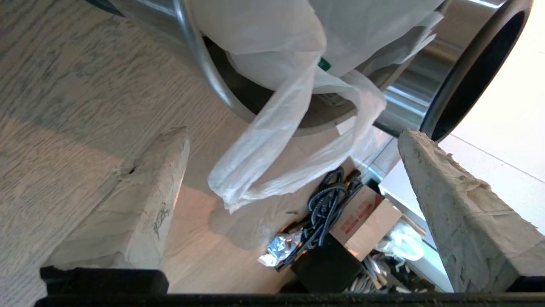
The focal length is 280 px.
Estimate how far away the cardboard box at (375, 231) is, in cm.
127.8
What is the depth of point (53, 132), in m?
0.358
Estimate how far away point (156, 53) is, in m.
0.392
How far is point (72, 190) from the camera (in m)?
0.421
